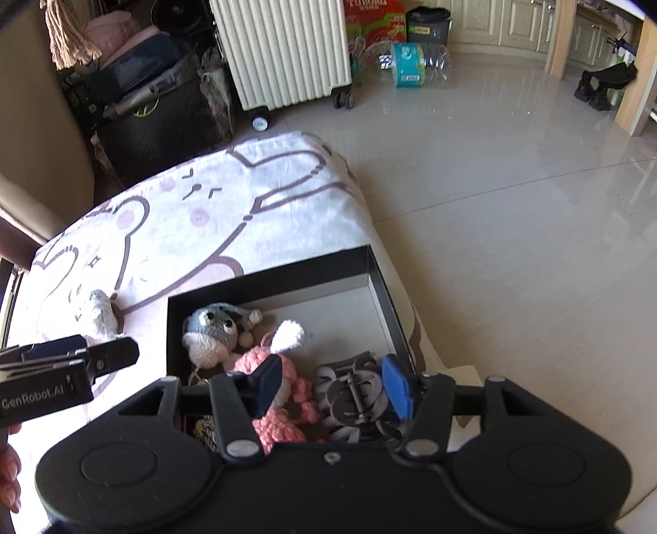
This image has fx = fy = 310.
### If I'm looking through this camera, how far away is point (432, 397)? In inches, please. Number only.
3

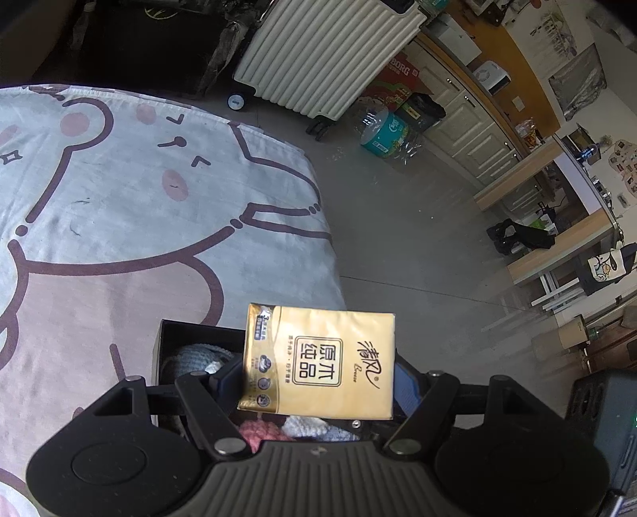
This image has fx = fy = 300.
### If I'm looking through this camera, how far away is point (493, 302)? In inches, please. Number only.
44

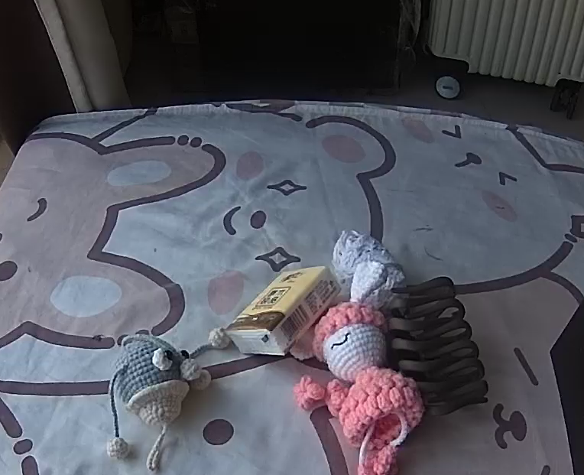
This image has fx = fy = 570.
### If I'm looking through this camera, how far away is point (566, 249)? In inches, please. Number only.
21

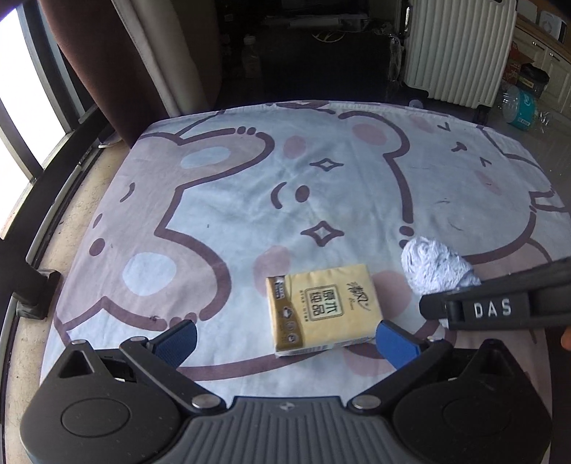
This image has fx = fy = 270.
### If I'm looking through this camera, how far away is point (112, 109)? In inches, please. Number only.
14

